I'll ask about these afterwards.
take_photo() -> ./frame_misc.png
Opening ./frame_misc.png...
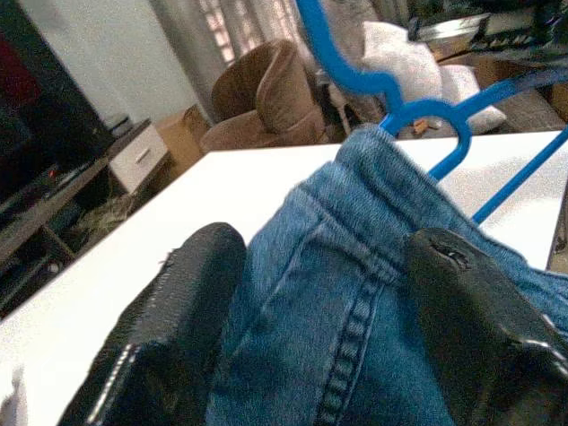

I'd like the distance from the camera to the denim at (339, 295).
4.3 in
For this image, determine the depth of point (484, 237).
4.9 in
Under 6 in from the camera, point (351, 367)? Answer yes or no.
yes
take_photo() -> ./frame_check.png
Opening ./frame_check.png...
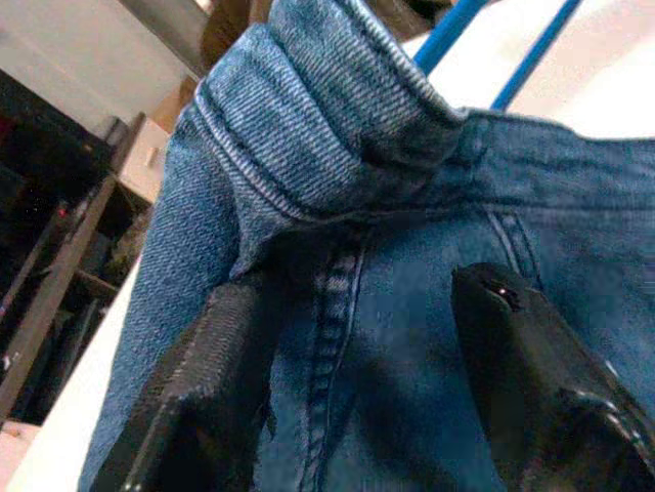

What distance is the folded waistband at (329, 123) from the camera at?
3.0 in
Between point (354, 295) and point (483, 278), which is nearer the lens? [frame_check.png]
point (483, 278)
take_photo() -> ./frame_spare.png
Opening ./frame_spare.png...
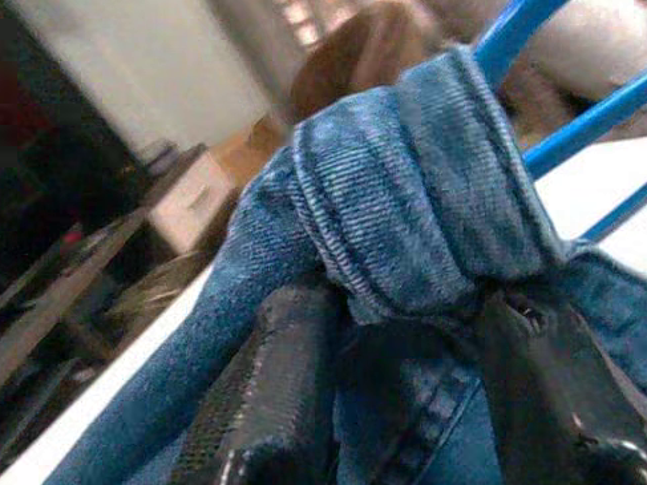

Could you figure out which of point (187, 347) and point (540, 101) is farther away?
point (540, 101)
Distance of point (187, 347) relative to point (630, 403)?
2.9 in
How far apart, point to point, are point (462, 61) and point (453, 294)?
1.4 in
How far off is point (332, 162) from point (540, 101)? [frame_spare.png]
36.4 in
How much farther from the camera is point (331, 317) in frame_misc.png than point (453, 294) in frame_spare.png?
0.9 in
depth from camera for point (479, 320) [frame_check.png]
3.3 in
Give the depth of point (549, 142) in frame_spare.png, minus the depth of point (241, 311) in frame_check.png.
1.2 in
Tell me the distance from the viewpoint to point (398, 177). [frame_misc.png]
4.3 in
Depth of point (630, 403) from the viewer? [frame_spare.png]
2.4 in
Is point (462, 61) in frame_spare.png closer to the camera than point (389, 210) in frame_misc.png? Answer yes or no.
yes
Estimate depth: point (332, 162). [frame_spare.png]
3.4 in
